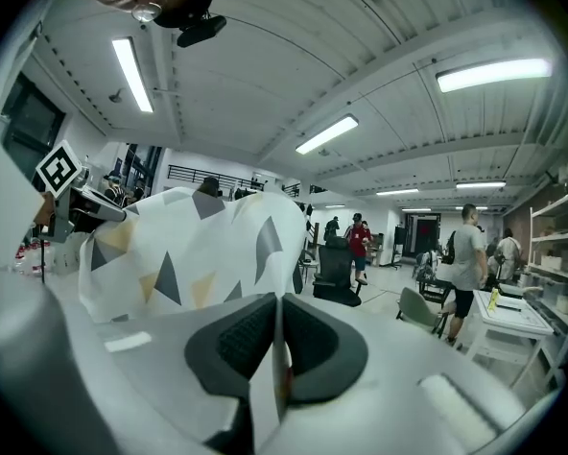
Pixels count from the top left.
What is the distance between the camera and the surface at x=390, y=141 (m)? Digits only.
2.039
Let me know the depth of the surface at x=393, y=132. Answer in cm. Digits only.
180.2
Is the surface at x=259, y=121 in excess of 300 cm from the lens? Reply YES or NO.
NO.
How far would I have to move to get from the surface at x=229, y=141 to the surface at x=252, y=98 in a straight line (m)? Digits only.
1.440
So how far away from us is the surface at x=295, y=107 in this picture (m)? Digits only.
1.721
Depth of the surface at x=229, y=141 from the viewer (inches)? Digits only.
109.6
